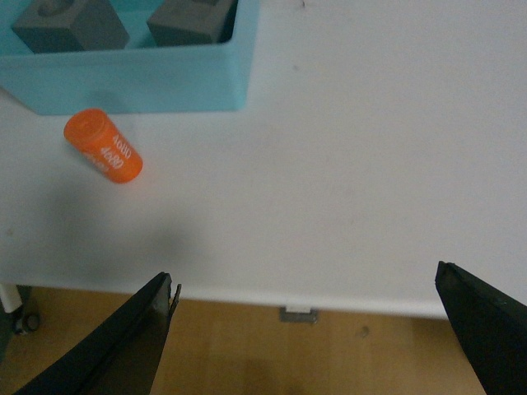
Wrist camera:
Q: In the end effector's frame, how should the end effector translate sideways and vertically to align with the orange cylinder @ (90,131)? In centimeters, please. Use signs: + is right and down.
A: (-17.9, 3.1)
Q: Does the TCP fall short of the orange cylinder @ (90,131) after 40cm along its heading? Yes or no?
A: No.
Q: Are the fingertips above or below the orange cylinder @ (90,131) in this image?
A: Below.
